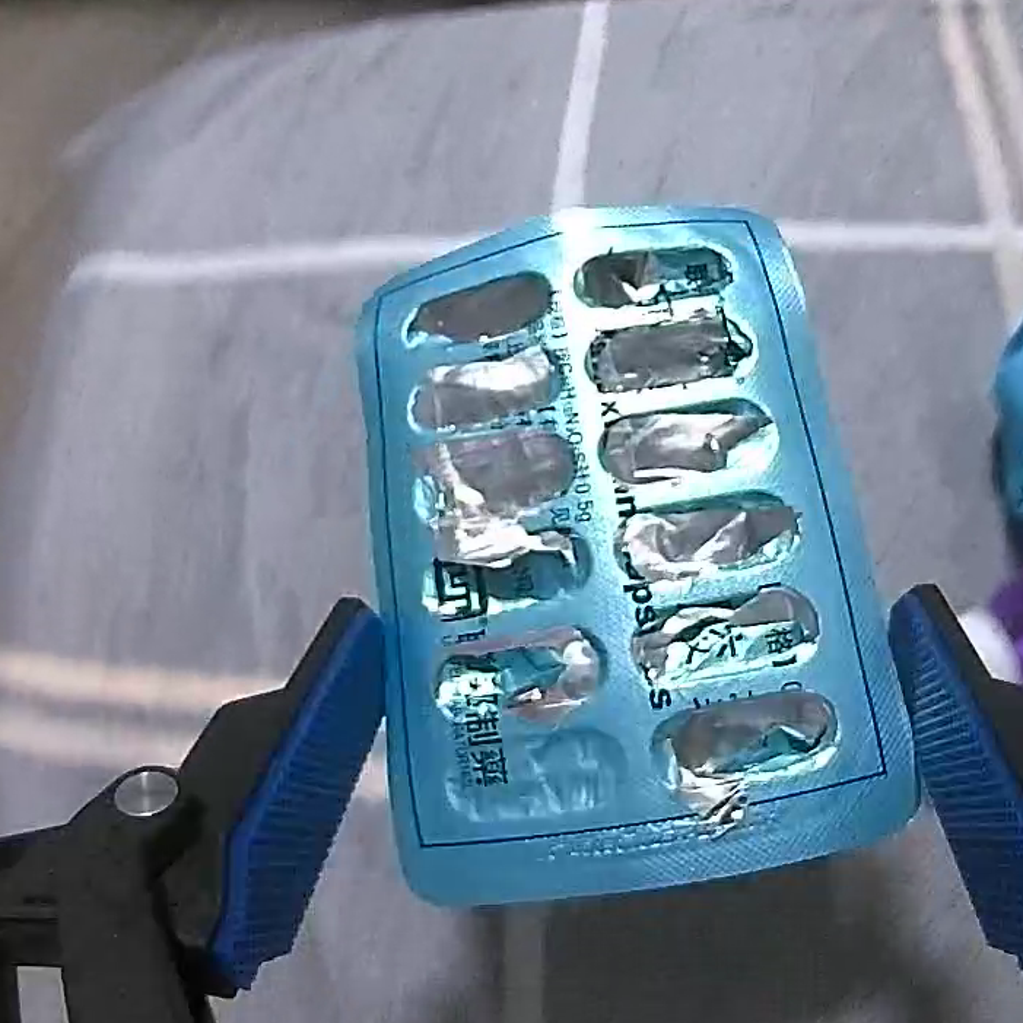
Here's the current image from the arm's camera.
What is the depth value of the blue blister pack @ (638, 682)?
About 10.6 cm from the camera.

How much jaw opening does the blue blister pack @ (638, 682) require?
Around 6.4 cm across.

